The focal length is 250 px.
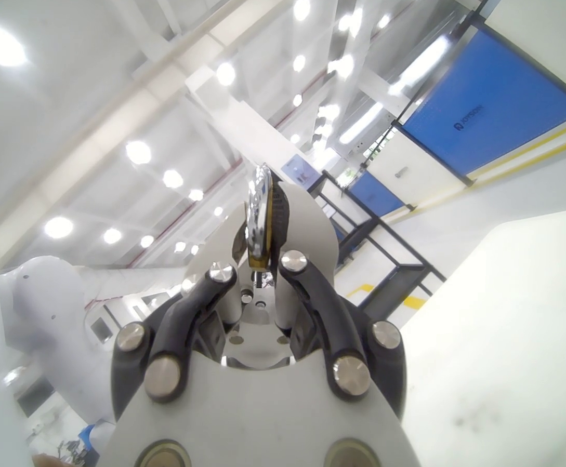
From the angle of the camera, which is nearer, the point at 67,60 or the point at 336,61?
the point at 67,60

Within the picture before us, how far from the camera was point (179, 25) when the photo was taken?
2.253 m

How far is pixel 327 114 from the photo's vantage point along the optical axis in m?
5.191

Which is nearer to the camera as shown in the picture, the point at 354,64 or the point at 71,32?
the point at 71,32

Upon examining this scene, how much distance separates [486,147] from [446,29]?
12.793 ft

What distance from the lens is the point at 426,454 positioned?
32.2 cm

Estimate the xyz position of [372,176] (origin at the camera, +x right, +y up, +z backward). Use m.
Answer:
(1.438, 0.926, -4.061)

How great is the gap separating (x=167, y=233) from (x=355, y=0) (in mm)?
5089

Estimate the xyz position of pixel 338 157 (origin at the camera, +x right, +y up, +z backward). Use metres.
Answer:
(1.306, 1.815, -5.921)

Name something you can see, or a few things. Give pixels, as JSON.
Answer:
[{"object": "padlock", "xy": [257, 213]}]

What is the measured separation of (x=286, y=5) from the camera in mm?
2414

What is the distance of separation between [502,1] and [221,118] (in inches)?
98.61

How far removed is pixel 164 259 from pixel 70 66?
4.355 meters

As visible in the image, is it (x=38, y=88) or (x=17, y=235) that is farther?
(x=17, y=235)

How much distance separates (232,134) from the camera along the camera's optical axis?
8.889 feet

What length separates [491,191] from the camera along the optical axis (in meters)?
2.267

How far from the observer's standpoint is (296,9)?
2.843 m

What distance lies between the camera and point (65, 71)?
1898 mm
